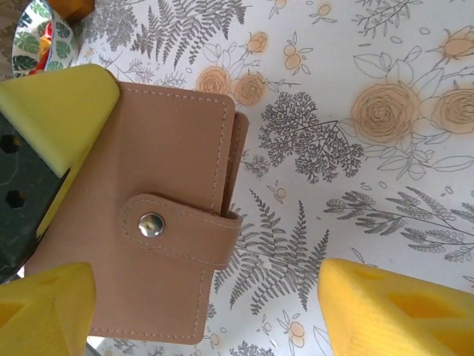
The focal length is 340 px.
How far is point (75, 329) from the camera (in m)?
0.082
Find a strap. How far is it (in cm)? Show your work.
Location: (198, 236)
Endpoints: (120, 211), (234, 244)
Size in pixels = sqrt((234 - 120)^2 + (244 - 211)^2) = 119 px
Physical size ≈ 4.5 cm
Depth = focal length * physical size / size in pixels = 340 * 4.5 / 119 = 12.9 cm
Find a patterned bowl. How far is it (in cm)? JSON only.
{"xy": [38, 14], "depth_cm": 46.1}
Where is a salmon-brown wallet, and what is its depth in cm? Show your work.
Location: (162, 161)
Endpoints: (102, 335), (187, 91)
Size in pixels = sqrt((187 - 102)^2 + (335 - 91)^2) = 258 px
Physical size ≈ 10.4 cm
Depth = focal length * physical size / size in pixels = 340 * 10.4 / 258 = 13.7 cm
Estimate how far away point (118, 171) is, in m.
0.128
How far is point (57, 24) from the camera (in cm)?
41.9
